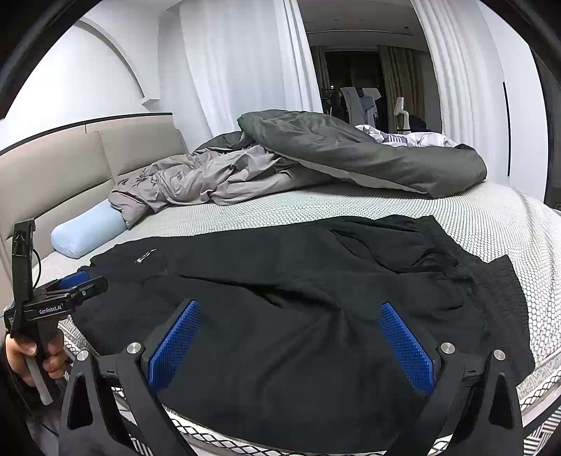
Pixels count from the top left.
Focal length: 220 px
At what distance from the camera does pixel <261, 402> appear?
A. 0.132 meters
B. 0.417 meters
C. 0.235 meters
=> A
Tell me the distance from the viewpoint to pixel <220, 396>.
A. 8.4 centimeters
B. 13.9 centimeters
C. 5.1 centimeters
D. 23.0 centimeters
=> B
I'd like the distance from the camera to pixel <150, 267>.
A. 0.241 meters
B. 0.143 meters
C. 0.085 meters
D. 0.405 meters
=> D
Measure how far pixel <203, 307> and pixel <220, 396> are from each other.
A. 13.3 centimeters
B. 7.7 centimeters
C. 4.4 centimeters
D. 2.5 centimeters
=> A
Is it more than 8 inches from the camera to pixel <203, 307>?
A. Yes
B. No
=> A
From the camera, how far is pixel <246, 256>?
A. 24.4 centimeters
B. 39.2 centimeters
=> B
